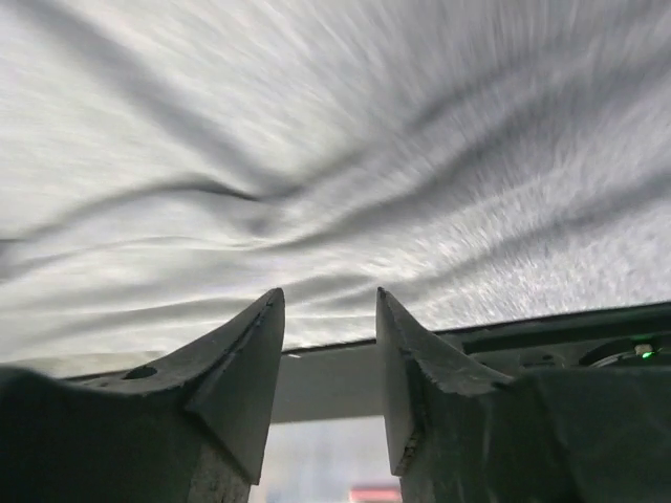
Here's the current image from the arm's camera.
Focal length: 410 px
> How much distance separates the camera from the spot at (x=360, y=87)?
14.5 cm
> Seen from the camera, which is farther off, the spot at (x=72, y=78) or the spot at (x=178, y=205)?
the spot at (x=178, y=205)
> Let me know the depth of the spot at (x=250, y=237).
20.8 cm
